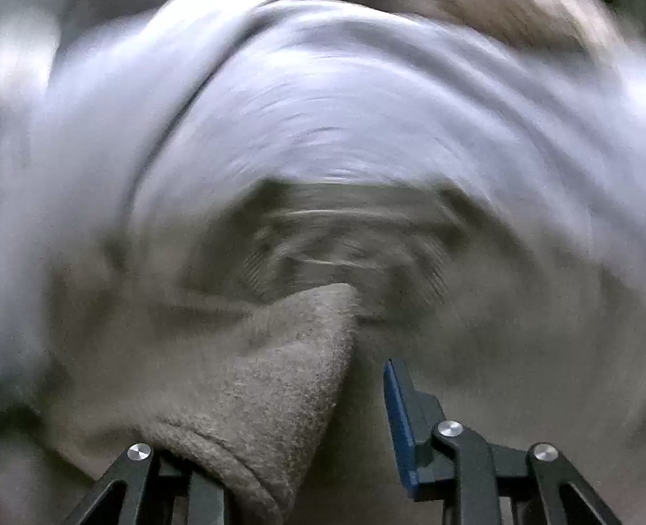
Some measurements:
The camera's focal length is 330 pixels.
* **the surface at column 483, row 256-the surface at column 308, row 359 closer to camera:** the surface at column 308, row 359
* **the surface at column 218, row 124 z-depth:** 11 in
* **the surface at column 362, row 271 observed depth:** 7 in
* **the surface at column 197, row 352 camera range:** 7 in
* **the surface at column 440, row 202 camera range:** 7 in
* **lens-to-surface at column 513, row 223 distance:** 6 in
